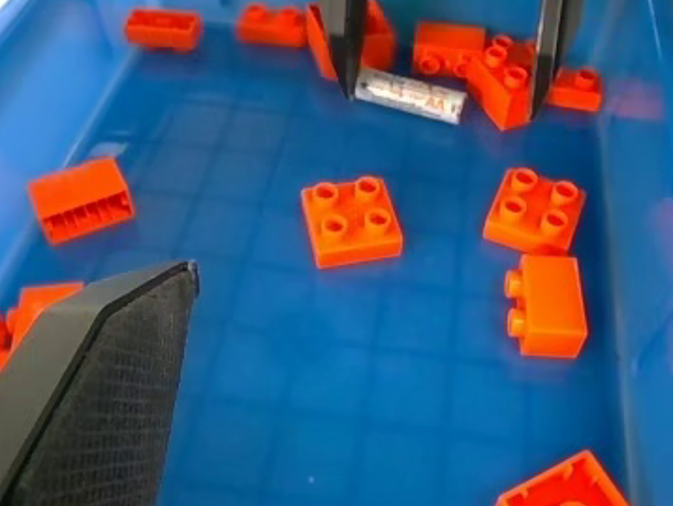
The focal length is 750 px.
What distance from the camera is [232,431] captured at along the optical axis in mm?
219

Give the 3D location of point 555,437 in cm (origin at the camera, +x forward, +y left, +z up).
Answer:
(21.6, -6.5, -5.5)

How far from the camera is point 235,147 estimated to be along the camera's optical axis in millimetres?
290

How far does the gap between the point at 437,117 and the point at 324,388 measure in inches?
4.91

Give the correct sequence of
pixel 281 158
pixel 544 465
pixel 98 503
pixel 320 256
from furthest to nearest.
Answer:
pixel 281 158 → pixel 320 256 → pixel 544 465 → pixel 98 503

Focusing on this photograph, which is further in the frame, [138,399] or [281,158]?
[281,158]

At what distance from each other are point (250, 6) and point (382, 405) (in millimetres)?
196

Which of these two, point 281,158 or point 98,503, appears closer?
point 98,503

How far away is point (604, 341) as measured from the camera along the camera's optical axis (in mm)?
234

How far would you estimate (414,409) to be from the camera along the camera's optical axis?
222 mm

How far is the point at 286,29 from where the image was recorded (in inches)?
12.68

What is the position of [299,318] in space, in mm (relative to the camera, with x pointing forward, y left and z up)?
(241, 11, -21)

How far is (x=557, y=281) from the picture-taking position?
0.233m

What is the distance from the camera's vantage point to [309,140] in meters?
0.293

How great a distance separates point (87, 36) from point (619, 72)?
0.684ft

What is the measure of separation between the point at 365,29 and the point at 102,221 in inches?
4.89

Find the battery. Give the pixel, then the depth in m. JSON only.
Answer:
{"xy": [412, 98], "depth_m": 0.292}

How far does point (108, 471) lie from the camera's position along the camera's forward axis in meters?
0.073
